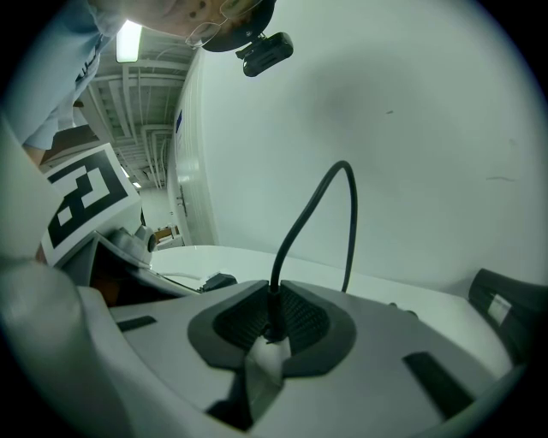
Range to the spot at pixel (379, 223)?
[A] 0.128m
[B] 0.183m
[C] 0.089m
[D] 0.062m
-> B
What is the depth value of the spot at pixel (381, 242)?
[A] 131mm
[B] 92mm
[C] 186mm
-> C
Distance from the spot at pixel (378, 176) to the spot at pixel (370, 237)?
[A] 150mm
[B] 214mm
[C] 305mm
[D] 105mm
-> D
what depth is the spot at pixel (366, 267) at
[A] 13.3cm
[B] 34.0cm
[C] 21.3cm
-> C
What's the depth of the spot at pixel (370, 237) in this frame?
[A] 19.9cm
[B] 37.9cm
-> A
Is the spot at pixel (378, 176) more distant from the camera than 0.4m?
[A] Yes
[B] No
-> B
